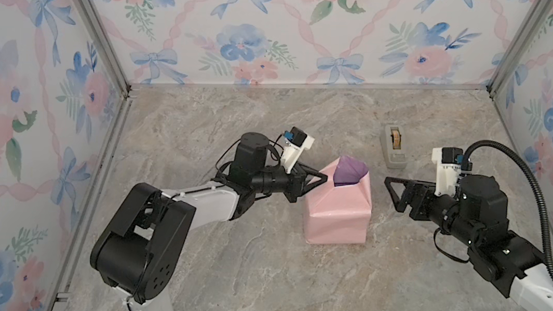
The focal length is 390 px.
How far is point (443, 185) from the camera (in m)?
0.724
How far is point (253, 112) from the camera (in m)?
1.186
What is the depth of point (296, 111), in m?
1.187
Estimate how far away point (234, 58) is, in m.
1.205
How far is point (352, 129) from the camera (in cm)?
114.8
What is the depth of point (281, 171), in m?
0.813
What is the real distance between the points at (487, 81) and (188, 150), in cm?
99.0
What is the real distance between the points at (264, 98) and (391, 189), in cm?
57.8
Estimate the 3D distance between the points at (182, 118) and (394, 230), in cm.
67.6
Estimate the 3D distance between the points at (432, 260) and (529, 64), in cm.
65.6
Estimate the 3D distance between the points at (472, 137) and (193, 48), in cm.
86.5
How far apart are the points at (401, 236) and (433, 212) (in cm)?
24.6
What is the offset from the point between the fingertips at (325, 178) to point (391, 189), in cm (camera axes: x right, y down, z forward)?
11.9, 0.8, -10.9
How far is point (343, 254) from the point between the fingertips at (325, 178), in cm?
18.8
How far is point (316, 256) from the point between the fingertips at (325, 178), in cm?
18.8
